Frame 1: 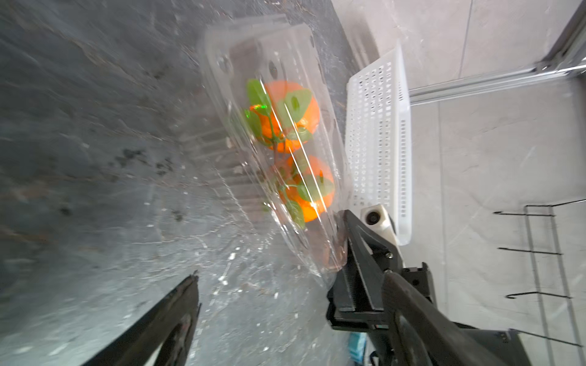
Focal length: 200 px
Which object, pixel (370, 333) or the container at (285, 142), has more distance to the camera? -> pixel (370, 333)
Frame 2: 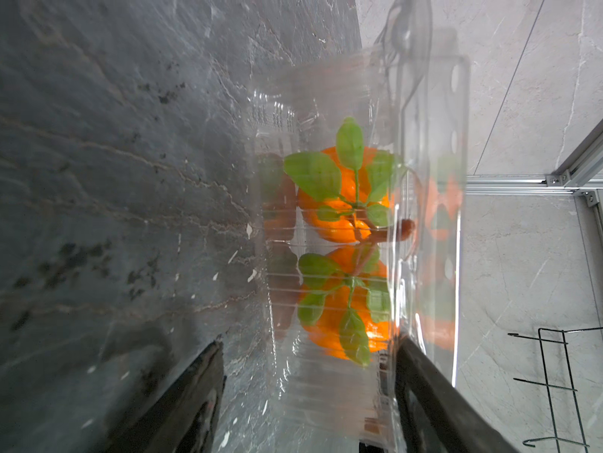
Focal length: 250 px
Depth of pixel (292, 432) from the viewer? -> about 198 mm
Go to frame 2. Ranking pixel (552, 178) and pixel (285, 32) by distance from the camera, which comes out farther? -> pixel (552, 178)
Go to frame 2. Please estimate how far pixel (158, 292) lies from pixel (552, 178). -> about 785 mm
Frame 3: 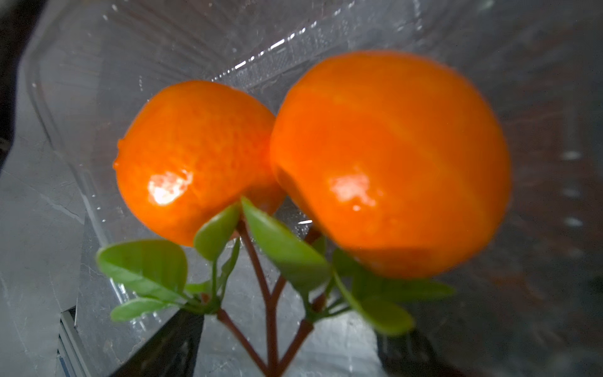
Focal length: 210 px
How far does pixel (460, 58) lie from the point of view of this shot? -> about 86 mm
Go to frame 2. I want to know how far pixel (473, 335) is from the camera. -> about 546 mm
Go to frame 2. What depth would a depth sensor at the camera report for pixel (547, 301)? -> about 516 mm
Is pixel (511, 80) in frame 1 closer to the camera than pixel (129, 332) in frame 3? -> no
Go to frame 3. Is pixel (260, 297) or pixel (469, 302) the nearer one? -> pixel (469, 302)
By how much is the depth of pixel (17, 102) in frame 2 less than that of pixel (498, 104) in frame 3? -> 26 mm
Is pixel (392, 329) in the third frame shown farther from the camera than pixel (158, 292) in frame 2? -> no
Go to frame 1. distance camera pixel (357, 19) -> about 431 mm
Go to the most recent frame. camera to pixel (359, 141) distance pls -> about 58 mm
